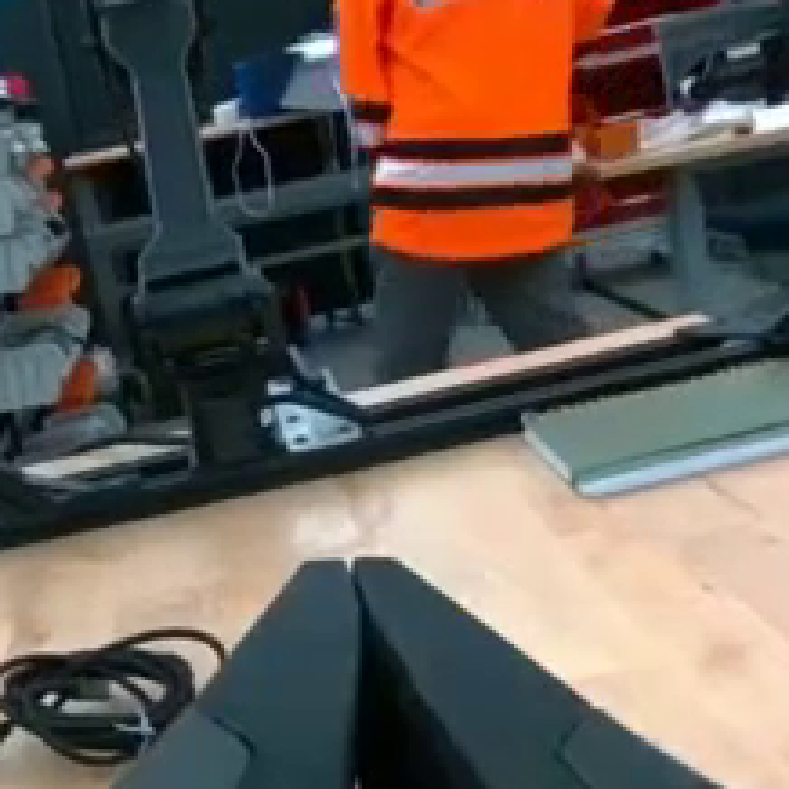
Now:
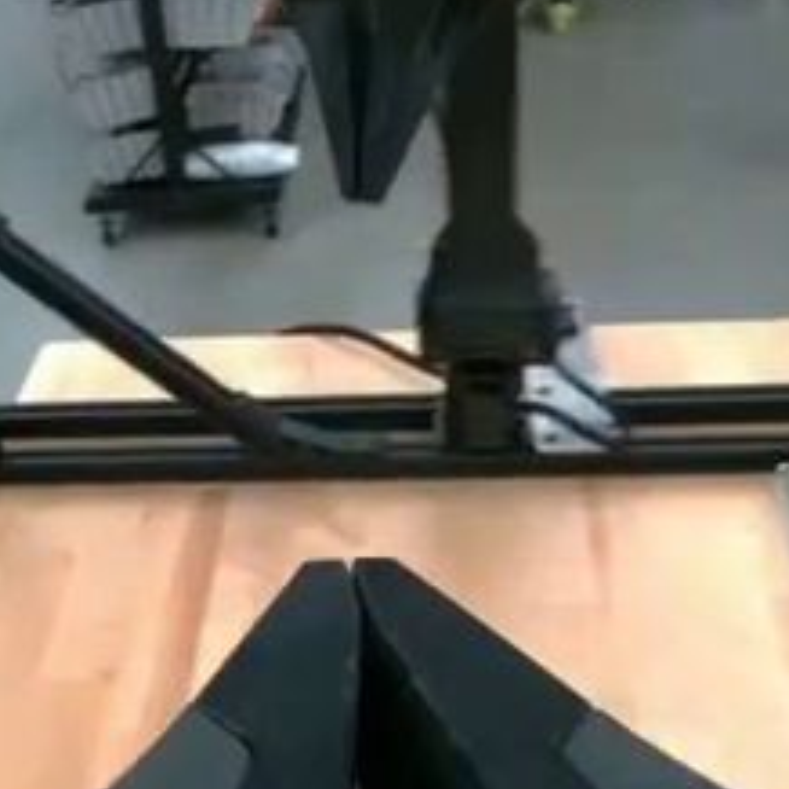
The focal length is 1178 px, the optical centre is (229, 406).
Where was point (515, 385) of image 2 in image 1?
[254, 393]
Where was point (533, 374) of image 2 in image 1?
[277, 401]
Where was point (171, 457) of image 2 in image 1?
out of view
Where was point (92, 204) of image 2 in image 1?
out of view
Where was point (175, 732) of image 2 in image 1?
on the gripper
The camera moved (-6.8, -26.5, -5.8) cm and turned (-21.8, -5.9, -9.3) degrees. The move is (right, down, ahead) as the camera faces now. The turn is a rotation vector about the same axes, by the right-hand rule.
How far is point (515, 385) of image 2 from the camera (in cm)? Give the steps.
Match in image 1: (254, 393)
Lens distortion: small
Without the rotation = (254, 393) rotated by (21.8, 5.9, 9.3) degrees = (425, -65)
Shift in y = -65 - 385 = -450 px
Pixels from centre = -65 - 406 = -471 px
Depth = (focal length * move down - pixels from centre * move ahead) / shift = (1178 * (-26.5) - (-471) * (-5.8)) / (-450) = (-31217 - 2731.8) / (-450) = -33948.8 / (-450) = 75.4 cm
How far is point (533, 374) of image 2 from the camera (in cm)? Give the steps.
Match in image 1: (277, 401)
Lens distortion: small
Without the rotation = (277, 401) rotated by (21.8, 5.9, 9.3) degrees = (448, -52)
Shift in y = -52 - 374 = -426 px
Pixels from centre = -52 - 406 = -458 px
Depth = (focal length * move down - pixels from centre * move ahead) / shift = (1178 * (-26.5) - (-458) * (-5.8)) / (-426) = (-31217 - 2656.4) / (-426) = -33873.4 / (-426) = 79.5 cm
